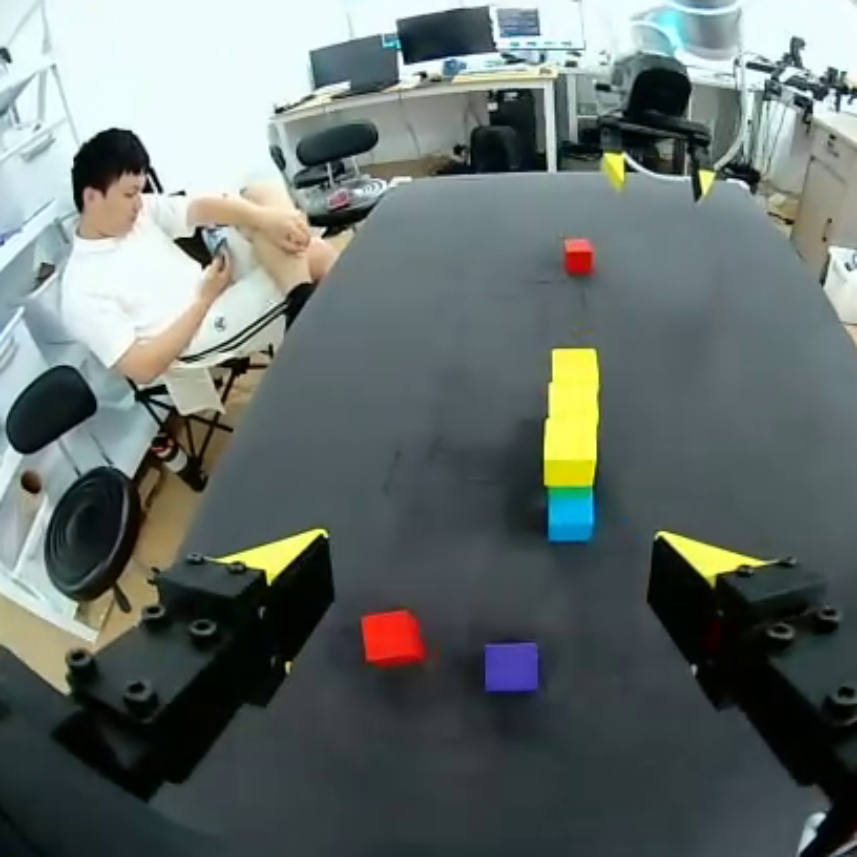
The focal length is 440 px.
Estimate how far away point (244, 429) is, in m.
0.400
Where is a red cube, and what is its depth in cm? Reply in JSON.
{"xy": [391, 635], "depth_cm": 23.5}
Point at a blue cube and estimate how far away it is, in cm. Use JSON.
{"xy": [568, 503], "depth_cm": 28.4}
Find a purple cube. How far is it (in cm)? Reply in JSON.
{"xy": [513, 662], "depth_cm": 21.8}
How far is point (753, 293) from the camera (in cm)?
46.9
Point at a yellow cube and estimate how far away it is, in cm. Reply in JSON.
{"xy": [568, 440], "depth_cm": 25.4}
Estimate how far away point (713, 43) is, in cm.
39.5
